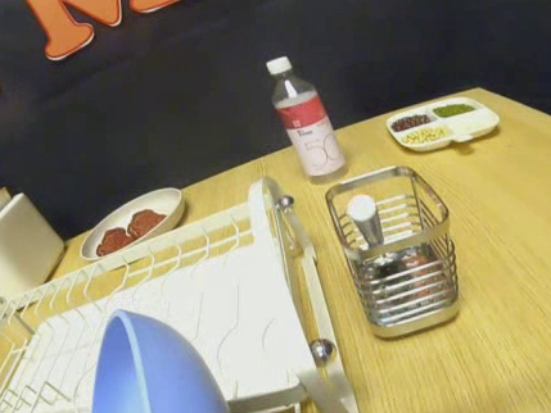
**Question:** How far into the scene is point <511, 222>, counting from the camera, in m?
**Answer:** about 0.348 metres

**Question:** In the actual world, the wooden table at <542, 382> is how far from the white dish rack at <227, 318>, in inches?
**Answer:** about 10.1 inches

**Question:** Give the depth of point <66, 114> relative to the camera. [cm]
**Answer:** about 76.9 centimetres

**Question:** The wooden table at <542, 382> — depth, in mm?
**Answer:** about 199 millimetres

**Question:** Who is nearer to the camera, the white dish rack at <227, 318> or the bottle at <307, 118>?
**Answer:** the white dish rack

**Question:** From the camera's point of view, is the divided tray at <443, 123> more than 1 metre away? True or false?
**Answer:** false

